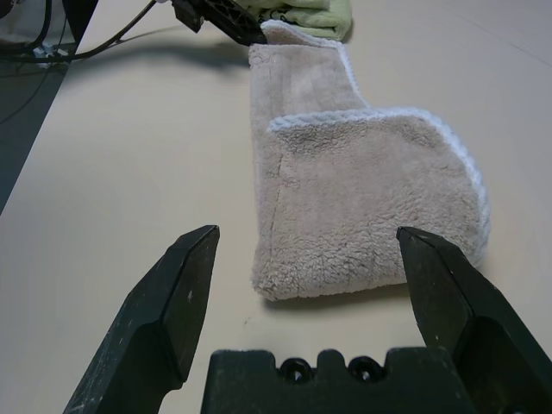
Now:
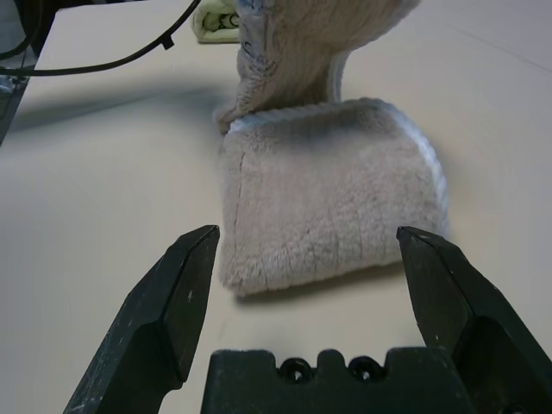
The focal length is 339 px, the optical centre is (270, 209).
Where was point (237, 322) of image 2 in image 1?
[265, 326]
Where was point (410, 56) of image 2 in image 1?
[455, 67]
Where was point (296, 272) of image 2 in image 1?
[329, 283]
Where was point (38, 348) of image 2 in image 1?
[71, 329]
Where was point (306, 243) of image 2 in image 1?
[343, 255]
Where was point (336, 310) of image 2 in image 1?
[365, 324]
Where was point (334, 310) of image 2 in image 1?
[363, 325]
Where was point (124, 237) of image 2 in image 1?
[158, 228]
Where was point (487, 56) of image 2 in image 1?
[537, 73]
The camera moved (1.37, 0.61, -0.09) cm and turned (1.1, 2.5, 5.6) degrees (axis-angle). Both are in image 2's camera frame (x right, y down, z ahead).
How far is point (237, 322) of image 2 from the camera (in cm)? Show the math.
Match in image 1: (265, 326)
Lens distortion: small
Corrected for the turn = (265, 326) rotated by (-1.1, -2.5, -5.6) degrees = (262, 334)
Shift in x = 262 - 237 = 25 px
Pixels from centre = 262 - 270 = -8 px
Depth = (focal length · move right - pixels from centre · move ahead) / shift = (339 · 1.37 - (-8) · (-0.09)) / 25 = (464.43 - 0.72) / 25 = 463.71 / 25 = 18.5 cm
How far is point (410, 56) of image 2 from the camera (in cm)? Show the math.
Match in image 1: (455, 67)
Lens distortion: small
Corrected for the turn = (455, 67) rotated by (-1.1, -2.5, -5.6) degrees = (421, 61)
Shift in x = 421 - 410 = 11 px
Pixels from centre = 421 - 270 = 151 px
Depth = (focal length · move right - pixels from centre · move ahead) / shift = (339 · 1.37 - 151 · (-0.09)) / 11 = (464.43 - (-13.59)) / 11 = 478.02 / 11 = 43.5 cm
